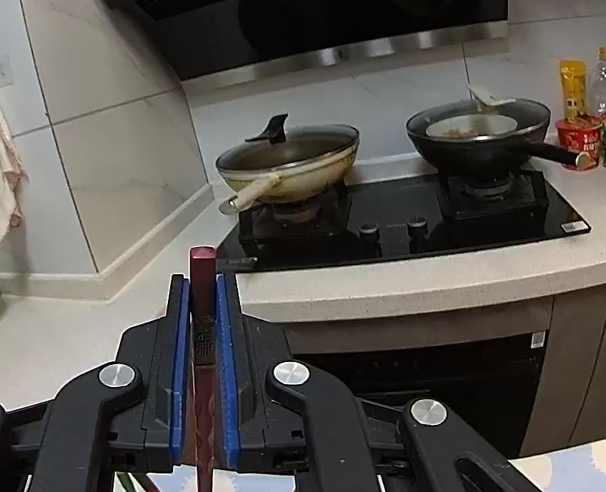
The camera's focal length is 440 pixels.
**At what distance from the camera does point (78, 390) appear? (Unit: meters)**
0.069 meters

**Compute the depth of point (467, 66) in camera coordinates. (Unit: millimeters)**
1033 millimeters

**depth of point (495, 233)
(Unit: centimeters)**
77.0 centimeters

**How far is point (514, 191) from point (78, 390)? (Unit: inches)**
37.3 inches

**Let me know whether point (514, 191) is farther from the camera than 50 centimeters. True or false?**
true

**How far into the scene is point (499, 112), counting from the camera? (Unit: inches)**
31.6 inches

